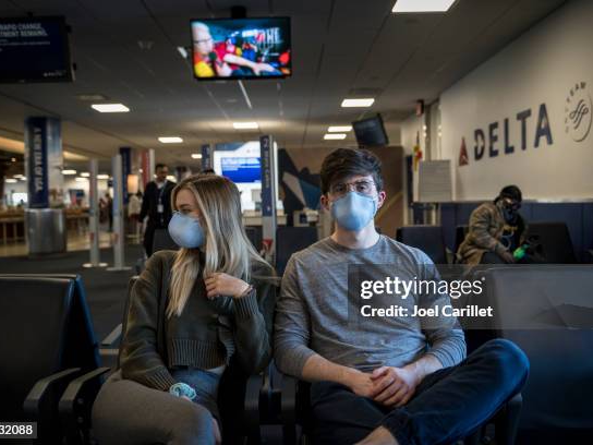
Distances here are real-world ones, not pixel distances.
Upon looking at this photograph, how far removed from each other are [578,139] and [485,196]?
2.83 meters

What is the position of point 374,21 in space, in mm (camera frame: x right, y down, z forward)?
(847, -2186, 6342)

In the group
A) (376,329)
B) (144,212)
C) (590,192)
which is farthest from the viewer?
(144,212)

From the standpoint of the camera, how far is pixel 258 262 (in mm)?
2006

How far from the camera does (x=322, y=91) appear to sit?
32.9 feet

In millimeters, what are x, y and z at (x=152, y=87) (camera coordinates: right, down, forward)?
(-2330, -2171, 9357)

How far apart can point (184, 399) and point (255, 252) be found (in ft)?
1.98

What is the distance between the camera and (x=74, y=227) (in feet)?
81.2

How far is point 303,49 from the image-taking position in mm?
7420

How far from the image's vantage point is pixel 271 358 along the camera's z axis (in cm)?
188

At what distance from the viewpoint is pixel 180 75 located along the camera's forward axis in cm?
858

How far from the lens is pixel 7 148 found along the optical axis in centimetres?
1746

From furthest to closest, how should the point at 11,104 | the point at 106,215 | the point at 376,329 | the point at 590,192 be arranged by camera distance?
the point at 106,215
the point at 11,104
the point at 590,192
the point at 376,329

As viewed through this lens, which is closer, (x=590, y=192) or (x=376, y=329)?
(x=376, y=329)

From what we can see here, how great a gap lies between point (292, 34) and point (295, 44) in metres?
0.42

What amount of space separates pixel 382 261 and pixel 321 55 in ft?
20.6

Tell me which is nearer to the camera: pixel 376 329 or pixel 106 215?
pixel 376 329

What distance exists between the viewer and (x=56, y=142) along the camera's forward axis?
12.2 m

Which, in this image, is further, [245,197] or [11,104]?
[11,104]

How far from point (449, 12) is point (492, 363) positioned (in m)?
5.40

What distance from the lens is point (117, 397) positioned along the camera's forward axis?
167 centimetres

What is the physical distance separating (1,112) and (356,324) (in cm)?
1139

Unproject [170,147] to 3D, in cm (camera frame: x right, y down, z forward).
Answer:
(-400, -237, 1843)
